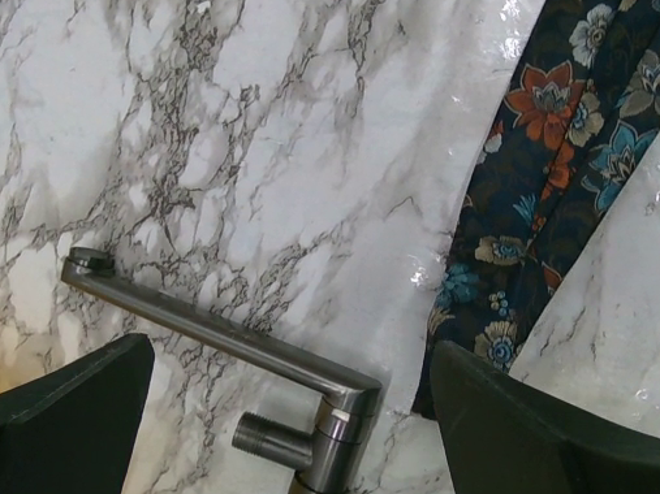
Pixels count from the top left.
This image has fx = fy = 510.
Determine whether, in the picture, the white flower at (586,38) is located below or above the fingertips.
above
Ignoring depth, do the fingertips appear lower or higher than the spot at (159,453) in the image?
higher
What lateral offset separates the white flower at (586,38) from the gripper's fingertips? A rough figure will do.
13 cm to the right
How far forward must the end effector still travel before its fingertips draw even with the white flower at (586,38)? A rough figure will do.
about 14 cm
